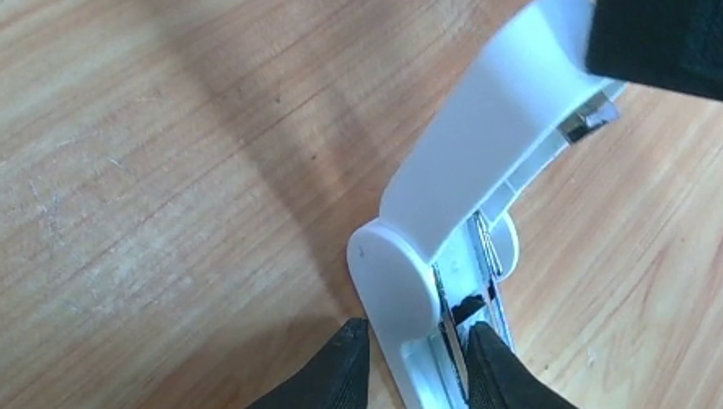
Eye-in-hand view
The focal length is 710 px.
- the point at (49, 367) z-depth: 11.9 cm
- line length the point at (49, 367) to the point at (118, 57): 5.4 cm
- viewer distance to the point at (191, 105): 13.5 cm
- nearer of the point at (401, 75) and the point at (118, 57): The point at (118, 57)
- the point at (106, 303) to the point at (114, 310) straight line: 0.2 cm
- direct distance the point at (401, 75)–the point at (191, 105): 5.1 cm
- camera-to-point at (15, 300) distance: 11.7 cm
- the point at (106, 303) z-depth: 12.5 cm
